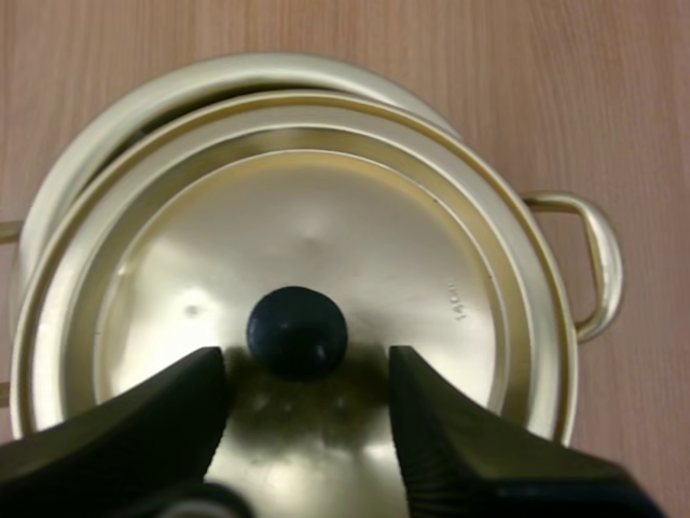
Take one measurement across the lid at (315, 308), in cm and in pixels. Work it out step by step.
Real size ≈ 16.5 cm
Endpoints: (64, 222), (570, 395)
Size in pixels = sqrt((570 - 64)^2 + (395 - 222)^2) = 535 px
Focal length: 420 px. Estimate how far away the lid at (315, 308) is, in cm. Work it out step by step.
Depth = focal length * real size / size in pixels = 420 * 16.5 / 535 = 13.0 cm
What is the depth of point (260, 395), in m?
0.128
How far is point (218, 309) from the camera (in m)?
0.133
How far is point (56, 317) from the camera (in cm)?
12.0
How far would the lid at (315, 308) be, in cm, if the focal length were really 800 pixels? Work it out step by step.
Depth = focal length * real size / size in pixels = 800 * 16.5 / 535 = 24.7 cm
